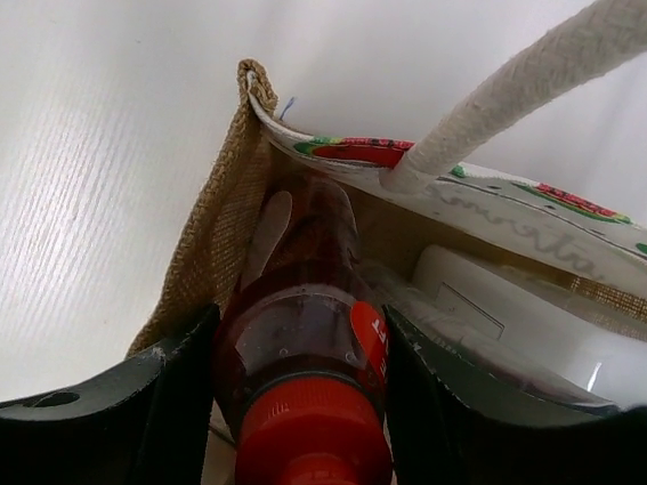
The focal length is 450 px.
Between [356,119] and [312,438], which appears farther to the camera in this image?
[356,119]

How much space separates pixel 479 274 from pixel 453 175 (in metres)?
0.08

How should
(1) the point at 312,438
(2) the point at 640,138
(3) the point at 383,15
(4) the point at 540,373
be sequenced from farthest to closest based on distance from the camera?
(2) the point at 640,138, (3) the point at 383,15, (4) the point at 540,373, (1) the point at 312,438

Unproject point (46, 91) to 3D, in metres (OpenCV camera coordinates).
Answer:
(-0.157, -0.086, 0.248)

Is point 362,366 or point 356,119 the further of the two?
point 356,119

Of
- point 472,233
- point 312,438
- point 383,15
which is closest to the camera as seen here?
point 312,438

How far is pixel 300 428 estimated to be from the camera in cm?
7.6

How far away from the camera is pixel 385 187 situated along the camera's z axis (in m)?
0.14

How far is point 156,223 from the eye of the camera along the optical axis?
10.36 inches

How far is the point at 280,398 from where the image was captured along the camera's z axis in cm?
8.2

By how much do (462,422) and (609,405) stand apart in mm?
74

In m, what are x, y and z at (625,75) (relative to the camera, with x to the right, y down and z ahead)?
(0.178, -0.098, 0.267)

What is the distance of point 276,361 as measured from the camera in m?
0.09

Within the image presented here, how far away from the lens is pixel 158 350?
0.10m

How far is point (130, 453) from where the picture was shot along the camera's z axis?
6.9cm

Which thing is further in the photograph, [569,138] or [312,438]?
[569,138]

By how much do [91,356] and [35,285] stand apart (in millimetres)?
55

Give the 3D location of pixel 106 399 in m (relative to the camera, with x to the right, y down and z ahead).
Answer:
(-0.035, 0.026, 0.071)

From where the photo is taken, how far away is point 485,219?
0.19 meters

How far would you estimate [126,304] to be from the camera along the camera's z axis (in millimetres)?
270

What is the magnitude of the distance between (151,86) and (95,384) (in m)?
0.21

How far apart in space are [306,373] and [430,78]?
0.22 metres

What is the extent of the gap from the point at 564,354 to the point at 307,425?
0.278 ft
